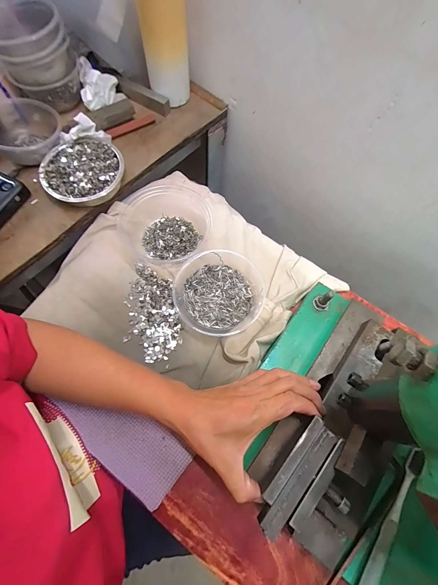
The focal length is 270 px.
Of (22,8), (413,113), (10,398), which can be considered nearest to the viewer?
(10,398)

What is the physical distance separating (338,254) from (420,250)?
15.3 centimetres

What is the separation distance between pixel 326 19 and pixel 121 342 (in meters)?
0.495

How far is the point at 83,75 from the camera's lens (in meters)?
0.492

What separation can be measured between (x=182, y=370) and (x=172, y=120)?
17.72 inches

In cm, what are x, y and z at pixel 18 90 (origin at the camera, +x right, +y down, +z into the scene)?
(-35.1, -35.4, 47.9)

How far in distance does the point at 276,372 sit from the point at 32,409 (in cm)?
23.5

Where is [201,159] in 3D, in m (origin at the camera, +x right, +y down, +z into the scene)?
(-0.039, -0.290, 0.597)

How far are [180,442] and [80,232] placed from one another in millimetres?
355

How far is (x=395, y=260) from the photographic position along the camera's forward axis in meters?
0.517

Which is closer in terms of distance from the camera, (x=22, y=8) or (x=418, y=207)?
(x=418, y=207)

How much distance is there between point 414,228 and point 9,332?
572mm

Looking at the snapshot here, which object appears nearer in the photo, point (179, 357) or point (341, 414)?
point (341, 414)

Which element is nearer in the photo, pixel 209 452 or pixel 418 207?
pixel 209 452

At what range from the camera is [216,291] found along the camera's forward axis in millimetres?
388

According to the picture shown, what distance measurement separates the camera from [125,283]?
0.417 metres

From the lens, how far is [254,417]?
0.249 metres

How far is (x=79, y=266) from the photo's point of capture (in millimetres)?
434

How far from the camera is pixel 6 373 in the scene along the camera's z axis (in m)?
0.256

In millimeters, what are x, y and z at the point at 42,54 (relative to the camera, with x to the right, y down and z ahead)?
(-265, -358, 410)

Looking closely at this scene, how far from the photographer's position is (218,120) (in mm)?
525

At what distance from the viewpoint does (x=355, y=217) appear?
1.668 ft

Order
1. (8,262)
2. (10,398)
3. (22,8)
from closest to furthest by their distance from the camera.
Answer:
1. (10,398)
2. (8,262)
3. (22,8)
